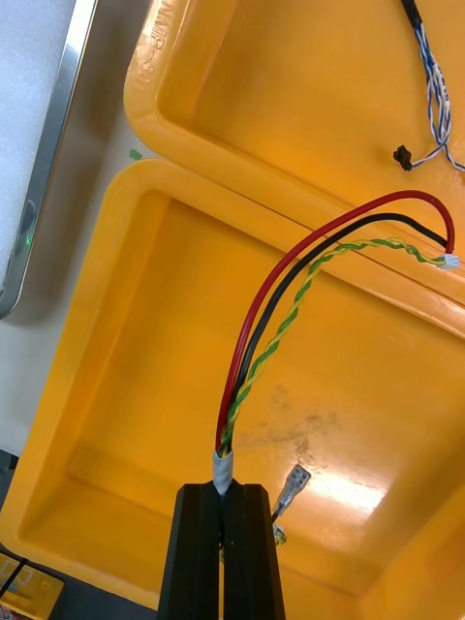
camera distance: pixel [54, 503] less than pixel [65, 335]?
No.
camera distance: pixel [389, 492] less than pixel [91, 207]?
No.
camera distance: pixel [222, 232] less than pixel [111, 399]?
Yes.
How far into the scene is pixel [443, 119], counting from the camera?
0.213m.
